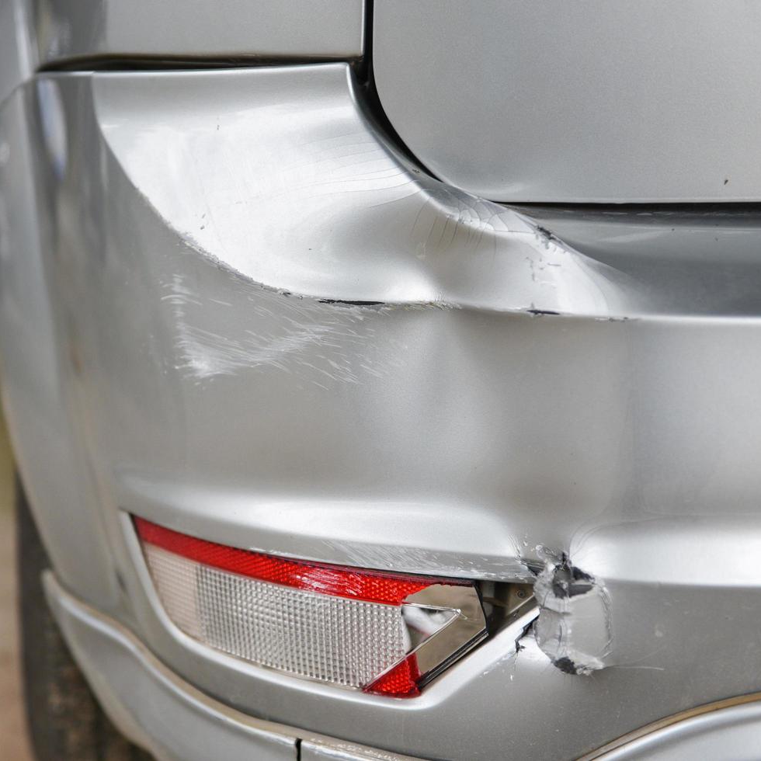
Q: is the clear tail light lens at x=314, y=614 closer than 0.62 metres to the camera
A: Nope
Q: Compute the norm of the vector from the surface at x=231, y=96 to the clear tail light lens at x=314, y=614.
A: 0.316 metres
Q: How far does the camera sit from the surface at x=651, y=483?
A: 0.887 metres
